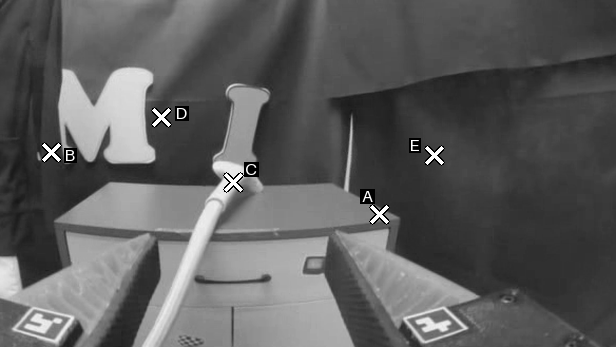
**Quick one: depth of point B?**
Roughly 19 inches from the viewpoint.

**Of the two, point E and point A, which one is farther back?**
Point E lies farther out.

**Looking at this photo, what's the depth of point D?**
Looks like 36 inches.

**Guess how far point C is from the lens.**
About 22 inches from the camera.

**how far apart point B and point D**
Around 18 inches.

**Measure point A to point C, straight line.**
Best guess: 10 inches.

